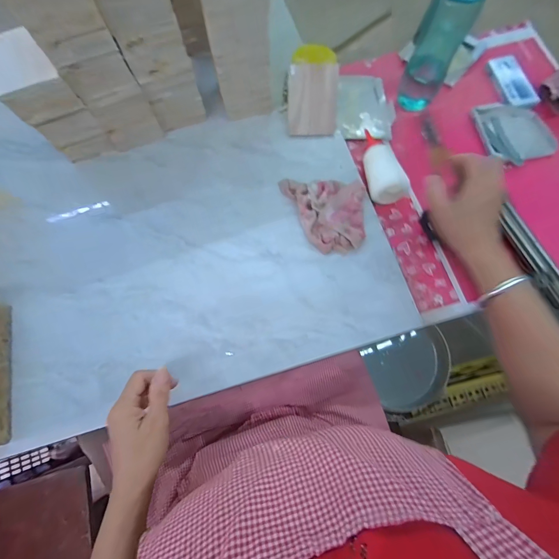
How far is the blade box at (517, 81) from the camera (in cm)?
61.3
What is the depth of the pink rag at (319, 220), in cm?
51.6
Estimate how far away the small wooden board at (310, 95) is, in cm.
55.1
